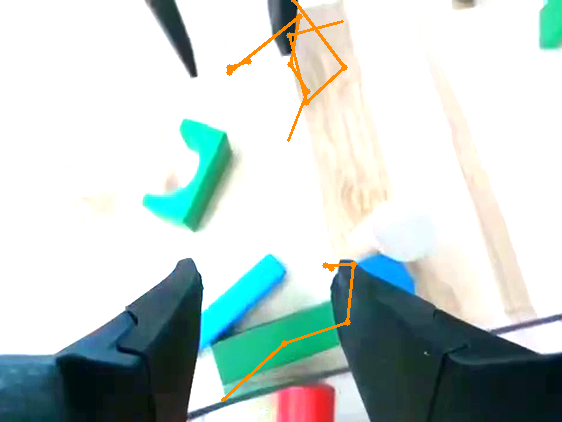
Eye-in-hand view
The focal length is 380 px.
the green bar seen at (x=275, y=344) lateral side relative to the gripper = Right.
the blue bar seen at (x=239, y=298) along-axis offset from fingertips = 8 centimetres.
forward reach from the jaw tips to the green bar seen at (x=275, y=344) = 7 centimetres.
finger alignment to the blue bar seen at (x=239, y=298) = Left: 1 centimetre; down: 6 centimetres.
